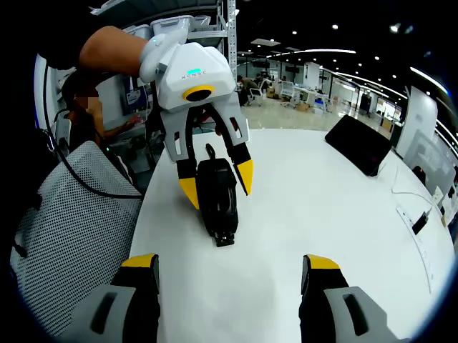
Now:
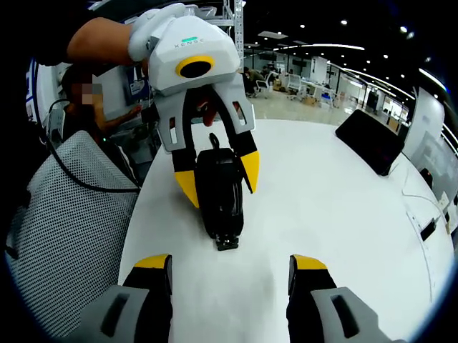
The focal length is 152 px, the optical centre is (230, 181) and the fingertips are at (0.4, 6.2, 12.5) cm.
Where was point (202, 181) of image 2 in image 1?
[202, 186]
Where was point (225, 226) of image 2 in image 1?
[222, 226]
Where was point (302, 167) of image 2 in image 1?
[293, 172]
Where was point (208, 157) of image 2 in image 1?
[207, 166]
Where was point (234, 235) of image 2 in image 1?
[230, 232]
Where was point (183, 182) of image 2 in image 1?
[186, 188]
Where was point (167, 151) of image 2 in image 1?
[172, 160]
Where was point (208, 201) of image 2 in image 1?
[207, 203]
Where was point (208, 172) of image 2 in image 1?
[207, 179]
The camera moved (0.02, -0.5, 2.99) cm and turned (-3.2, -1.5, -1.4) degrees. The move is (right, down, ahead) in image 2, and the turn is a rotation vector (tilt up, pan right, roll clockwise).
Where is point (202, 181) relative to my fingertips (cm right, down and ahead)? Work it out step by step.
Same point in image 1: (202, 186)
Lens distortion: small
Corrected for the turn = (202, 186) rotated by (3.2, 1.5, 1.4) degrees = (206, 177)
Parallax in x = 206 - 202 = 4 px, too small to triangulate
Estimated depth ≈ 14.9 cm
Right of the camera = (x - centre x) × depth / focal length = (202 - 230) × 14.9 / 152 = -2.7 cm
Down from the camera = (y - centre y) × depth / focal length = (181 - 181) × 14.9 / 152 = 0.0 cm
From the fingertips = (right, down, depth) - fingertips = (-2.7, 0.0, 14.9) - (0.4, 6.2, 12.5) = (-3.1, -6.2, 2.4) cm
Between the fingers? no
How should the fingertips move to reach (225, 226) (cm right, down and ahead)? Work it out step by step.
Same point in image 1: (222, 226)
Lens distortion: small
Corrected for the turn = (222, 226) rotated by (3.2, 1.5, 1.4) degrees = (225, 217)
Parallax in y = 217 - 226 = -9 px, too small to triangulate
Estimated depth ≈ 15.7 cm
Right of the camera ≈ -0.5 cm
Down from the camera ≈ 4.8 cm
From the fingertips = (right, down, depth) - fingertips = (-0.5, 4.8, 15.7) - (0.4, 6.2, 12.5) = (-0.9, -1.4, 3.2) cm
Between the fingers? no
